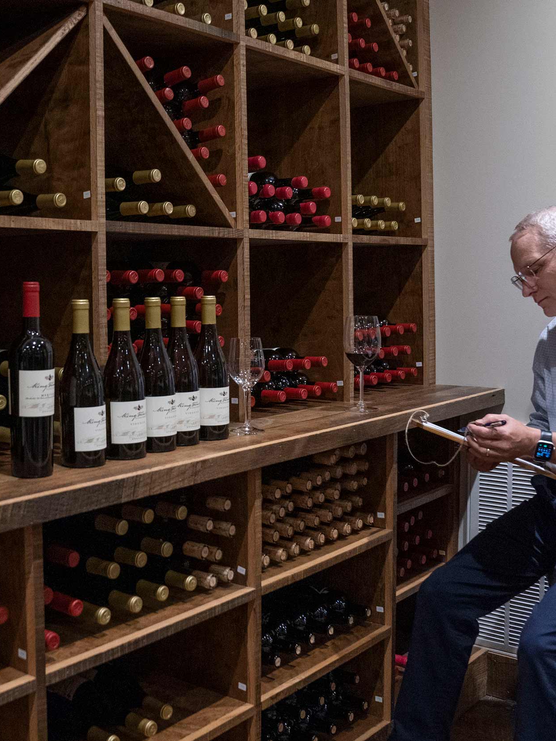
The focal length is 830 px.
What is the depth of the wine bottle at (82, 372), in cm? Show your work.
Endpoints: (79, 299), (84, 467)
Actual span ≈ 36.1 cm
Apparent span = √((84 − 79)² + (467 − 299)²) = 168 px
Distance from the camera = focal length × actual span ÷ apparent span = 830 × 36.1 ÷ 168 = 178.4 cm
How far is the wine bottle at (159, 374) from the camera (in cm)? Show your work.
Endpoints: (150, 297), (164, 452)
Actual span ≈ 36.6 cm
Apparent span = √((164 − 150)² + (452 − 297)²) = 156 px
Distance from the camera = focal length × actual span ÷ apparent span = 830 × 36.6 ÷ 156 = 194.7 cm
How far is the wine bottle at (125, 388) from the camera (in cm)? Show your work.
Endpoints: (122, 297), (127, 459)
Actual span ≈ 36.4 cm
Apparent span = √((127 − 122)² + (459 − 297)²) = 162 px
Distance from the camera = focal length × actual span ÷ apparent span = 830 × 36.4 ÷ 162 = 186.5 cm
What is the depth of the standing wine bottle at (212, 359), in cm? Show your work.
Endpoints: (208, 295), (215, 440)
Actual span ≈ 37.1 cm
Apparent span = √((215 − 208)² + (440 − 295)²) = 145 px
Distance from the camera = focal length × actual span ÷ apparent span = 830 × 37.1 ÷ 145 = 212.4 cm
